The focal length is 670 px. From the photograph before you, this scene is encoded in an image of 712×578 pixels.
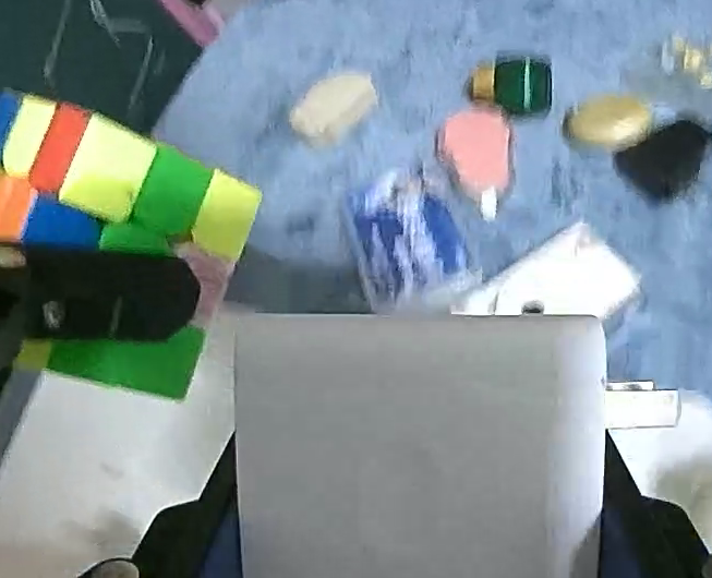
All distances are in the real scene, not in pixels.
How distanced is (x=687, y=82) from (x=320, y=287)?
0.259 meters

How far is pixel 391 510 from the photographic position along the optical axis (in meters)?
0.093

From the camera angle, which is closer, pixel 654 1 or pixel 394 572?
pixel 394 572

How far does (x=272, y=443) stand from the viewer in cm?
9.5

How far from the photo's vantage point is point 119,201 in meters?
0.130

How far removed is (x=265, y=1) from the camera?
567 mm

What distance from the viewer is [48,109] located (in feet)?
0.434

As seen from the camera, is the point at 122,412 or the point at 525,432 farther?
the point at 122,412

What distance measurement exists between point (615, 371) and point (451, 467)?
251 mm

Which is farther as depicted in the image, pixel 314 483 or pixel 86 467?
pixel 86 467

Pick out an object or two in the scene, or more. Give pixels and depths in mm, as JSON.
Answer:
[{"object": "white charger block", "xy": [419, 481], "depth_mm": 93}]

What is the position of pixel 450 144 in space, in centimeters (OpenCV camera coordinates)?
(5.7, -8.8, 40.2)

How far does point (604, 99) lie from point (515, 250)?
119 millimetres

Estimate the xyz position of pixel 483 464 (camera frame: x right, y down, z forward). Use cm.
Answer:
(1.8, 2.5, 9.2)

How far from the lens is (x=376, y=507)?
9.3 cm

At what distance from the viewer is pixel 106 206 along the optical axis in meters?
0.129

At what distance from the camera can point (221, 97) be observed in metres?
0.508

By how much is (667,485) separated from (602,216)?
16.0 centimetres
